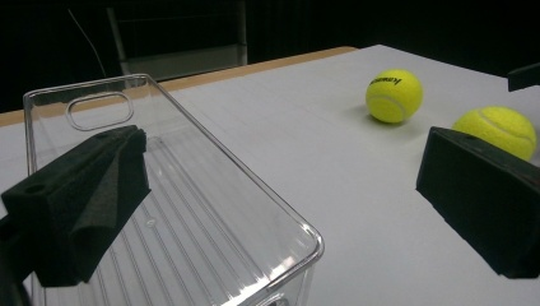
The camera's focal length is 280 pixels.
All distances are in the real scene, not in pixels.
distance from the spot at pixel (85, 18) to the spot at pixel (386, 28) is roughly 133.0 cm
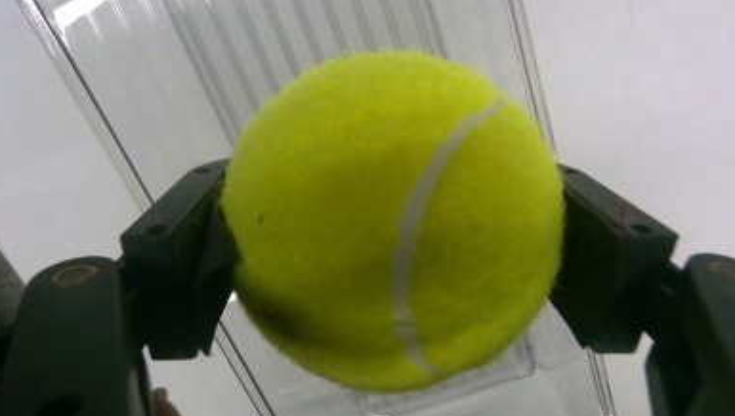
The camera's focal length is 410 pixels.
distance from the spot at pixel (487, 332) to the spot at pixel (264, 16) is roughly 13.4 cm
